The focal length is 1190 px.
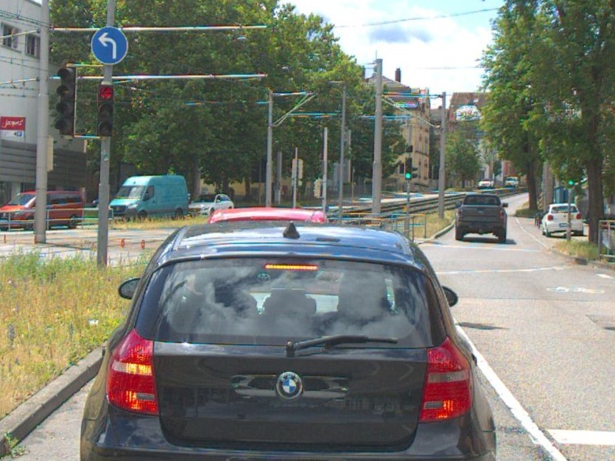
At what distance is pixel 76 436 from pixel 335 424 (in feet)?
12.0

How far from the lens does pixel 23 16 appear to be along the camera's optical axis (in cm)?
7080

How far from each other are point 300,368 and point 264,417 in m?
0.21

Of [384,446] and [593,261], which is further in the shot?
[593,261]

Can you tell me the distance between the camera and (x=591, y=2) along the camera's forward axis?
36493mm

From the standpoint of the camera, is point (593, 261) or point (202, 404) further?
point (593, 261)

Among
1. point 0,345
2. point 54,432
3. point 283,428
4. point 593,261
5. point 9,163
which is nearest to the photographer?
point 283,428

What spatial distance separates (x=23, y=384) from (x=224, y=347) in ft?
15.6

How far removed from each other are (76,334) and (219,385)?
7553mm

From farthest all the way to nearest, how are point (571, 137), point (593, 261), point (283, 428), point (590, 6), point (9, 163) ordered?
point (9, 163) > point (571, 137) > point (590, 6) > point (593, 261) > point (283, 428)

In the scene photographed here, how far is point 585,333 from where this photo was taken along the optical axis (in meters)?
15.0

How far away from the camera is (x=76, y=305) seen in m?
11.9

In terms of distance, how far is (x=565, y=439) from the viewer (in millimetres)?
8091

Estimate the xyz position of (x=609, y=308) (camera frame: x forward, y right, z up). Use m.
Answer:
(18.94, 4.71, -1.15)

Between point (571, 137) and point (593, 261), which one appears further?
point (571, 137)

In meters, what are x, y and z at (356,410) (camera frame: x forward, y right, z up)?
(4.35, 0.17, -0.62)

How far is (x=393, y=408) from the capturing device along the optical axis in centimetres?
441

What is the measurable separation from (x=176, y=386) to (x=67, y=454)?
10.5 feet

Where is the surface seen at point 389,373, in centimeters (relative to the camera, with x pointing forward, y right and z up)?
(444, 30, -51)

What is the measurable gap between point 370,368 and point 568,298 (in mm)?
16712

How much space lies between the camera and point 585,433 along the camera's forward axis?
8.47 m

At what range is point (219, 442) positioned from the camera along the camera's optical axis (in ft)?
14.6

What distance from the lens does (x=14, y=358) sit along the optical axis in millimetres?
9998
